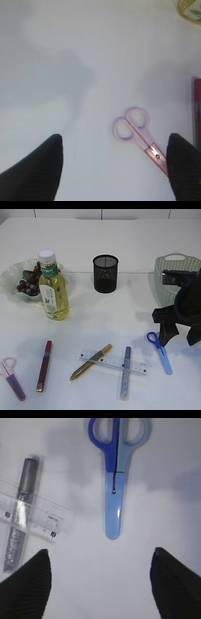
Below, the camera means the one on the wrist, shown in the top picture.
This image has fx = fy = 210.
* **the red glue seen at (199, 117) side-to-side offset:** Right by 11.6 centimetres
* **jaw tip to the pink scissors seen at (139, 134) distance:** 16.3 centimetres
